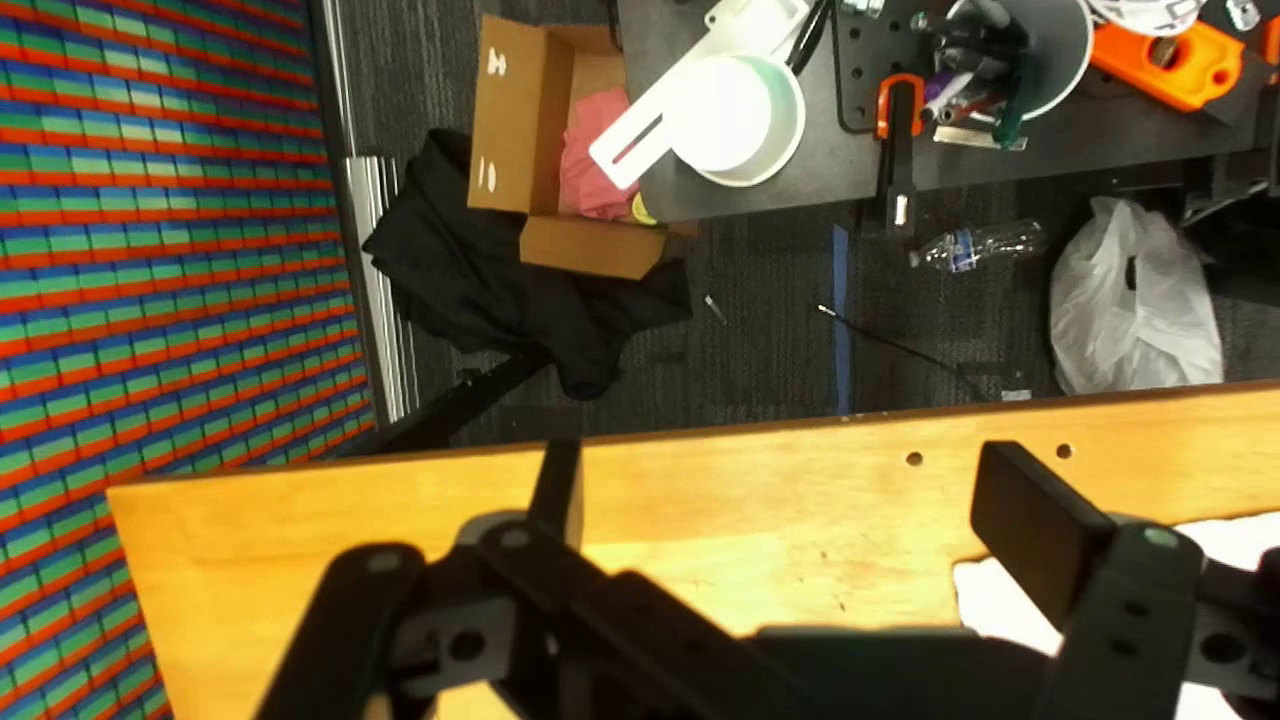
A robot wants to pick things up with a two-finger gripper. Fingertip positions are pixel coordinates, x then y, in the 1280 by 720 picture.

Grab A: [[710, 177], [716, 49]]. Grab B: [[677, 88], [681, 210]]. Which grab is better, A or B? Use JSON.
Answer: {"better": "A", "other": "finger_hits_object"}

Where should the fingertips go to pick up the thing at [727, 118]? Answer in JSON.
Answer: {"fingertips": [[724, 188], [753, 43]]}

